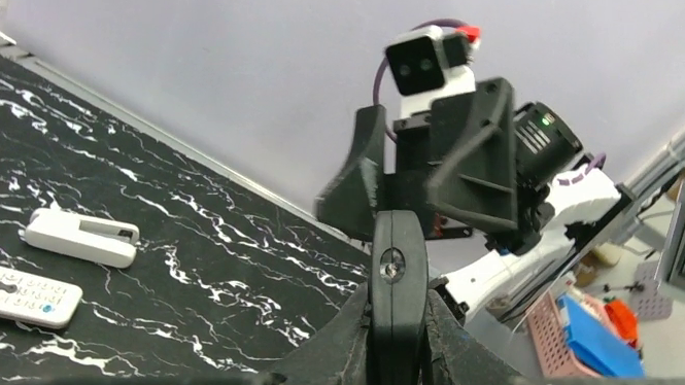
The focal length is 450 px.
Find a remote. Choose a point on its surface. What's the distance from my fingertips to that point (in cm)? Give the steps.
Where the fingertips would meet: at (399, 293), depth ≈ 14.9 cm
Remote: at (33, 300), depth ≈ 42.5 cm
Forward = object depth - fingertip depth = 42.5 - 14.9 = 27.6 cm
Right of the fingertips ≈ -35.8 cm
Down from the fingertips ≈ 4.0 cm
Straight-line distance = sqrt(forward^2 + right^2 + down^2) = sqrt(27.6^2 + (-35.8)^2 + 4.0^2) = 45.4 cm
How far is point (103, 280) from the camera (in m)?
0.50
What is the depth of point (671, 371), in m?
2.58
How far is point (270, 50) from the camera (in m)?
0.71
